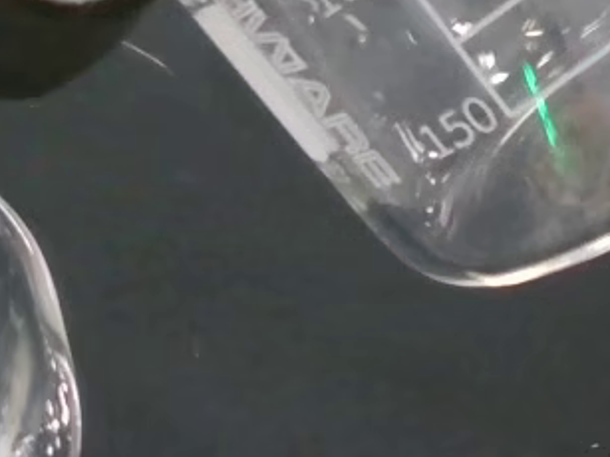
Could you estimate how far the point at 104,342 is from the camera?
0.971 ft

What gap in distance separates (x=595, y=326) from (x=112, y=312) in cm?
14.4

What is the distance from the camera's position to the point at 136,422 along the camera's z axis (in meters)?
0.281

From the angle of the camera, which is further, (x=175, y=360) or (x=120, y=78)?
(x=120, y=78)

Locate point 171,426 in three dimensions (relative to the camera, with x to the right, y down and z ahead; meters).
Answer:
(-0.031, 0.046, 0.284)

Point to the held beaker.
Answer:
(565, 16)

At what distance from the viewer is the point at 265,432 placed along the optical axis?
0.953ft

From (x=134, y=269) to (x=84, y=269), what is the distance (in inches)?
0.51

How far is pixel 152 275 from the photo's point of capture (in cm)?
31.8

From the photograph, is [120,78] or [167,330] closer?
[167,330]

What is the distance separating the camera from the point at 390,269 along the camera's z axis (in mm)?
348

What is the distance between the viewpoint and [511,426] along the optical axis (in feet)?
1.040

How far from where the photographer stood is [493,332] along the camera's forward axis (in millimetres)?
341

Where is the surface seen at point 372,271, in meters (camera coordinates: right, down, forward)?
(0.019, 0.012, 0.345)

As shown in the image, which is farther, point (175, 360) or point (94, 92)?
point (94, 92)

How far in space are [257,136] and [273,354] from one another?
0.089 m

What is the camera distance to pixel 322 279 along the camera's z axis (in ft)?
1.103

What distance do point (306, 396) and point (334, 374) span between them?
0.012m
